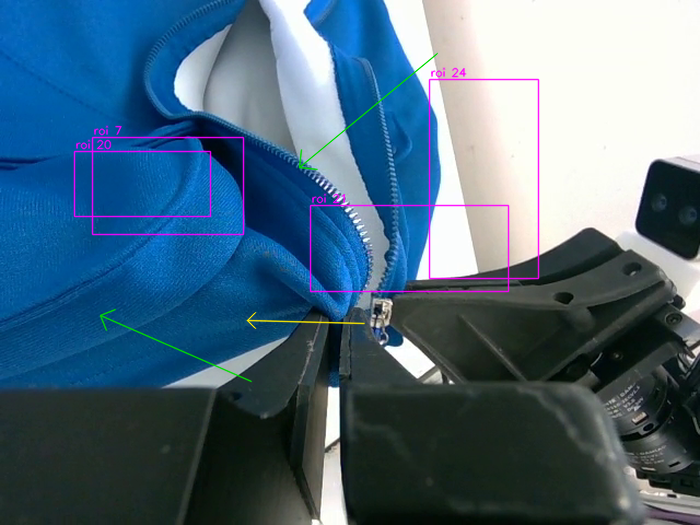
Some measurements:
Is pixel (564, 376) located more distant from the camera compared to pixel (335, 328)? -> yep
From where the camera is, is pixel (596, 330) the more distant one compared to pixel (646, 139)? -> nope
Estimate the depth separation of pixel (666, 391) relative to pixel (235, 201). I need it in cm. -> Pixel (666, 391) is farther by 7.1 cm.
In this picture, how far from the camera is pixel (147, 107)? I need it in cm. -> Maybe 24.0 cm.
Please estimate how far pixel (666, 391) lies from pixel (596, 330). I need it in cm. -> Estimated: 6.4 cm.
